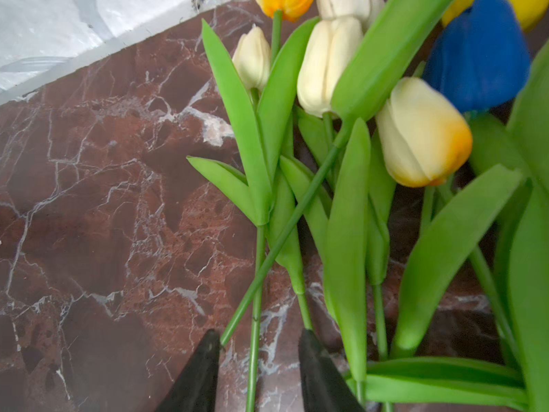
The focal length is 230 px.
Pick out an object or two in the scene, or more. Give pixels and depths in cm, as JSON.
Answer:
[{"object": "tabletop", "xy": [78, 214], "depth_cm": 20.7}]

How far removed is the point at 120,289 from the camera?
18.5 centimetres

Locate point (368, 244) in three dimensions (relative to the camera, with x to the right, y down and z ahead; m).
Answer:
(0.048, 0.019, 0.125)

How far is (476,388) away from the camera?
10.4cm

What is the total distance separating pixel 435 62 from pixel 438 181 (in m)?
0.05

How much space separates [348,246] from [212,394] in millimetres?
79

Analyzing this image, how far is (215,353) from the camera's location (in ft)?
0.27

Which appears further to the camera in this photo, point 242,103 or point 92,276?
point 92,276

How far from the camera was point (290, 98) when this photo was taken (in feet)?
0.44

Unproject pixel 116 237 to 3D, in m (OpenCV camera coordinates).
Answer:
(-0.139, 0.025, 0.192)

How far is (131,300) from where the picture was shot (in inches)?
7.11

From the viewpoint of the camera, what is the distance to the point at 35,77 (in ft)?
0.90

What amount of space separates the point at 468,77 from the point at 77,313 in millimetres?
310

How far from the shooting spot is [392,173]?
121 mm

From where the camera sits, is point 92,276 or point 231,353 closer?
point 231,353

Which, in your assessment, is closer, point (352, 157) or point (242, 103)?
point (352, 157)

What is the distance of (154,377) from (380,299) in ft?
0.56

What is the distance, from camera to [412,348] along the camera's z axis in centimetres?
11.8
